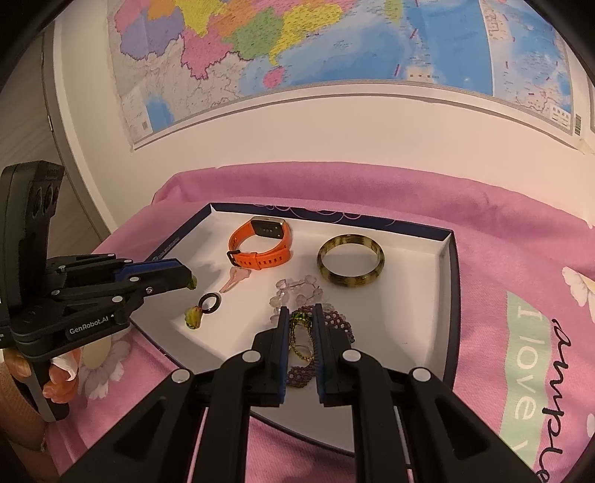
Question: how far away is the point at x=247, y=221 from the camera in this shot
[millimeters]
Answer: Somewhere near 254 mm.

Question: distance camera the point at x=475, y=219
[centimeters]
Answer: I'd estimate 21.6 cm.

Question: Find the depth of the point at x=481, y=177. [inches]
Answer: It's about 8.0 in away.

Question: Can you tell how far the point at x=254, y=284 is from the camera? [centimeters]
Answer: Around 20.8 cm.

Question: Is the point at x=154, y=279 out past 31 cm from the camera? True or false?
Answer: false

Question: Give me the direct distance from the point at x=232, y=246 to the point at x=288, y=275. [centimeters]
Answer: I'd say 7.3 cm.

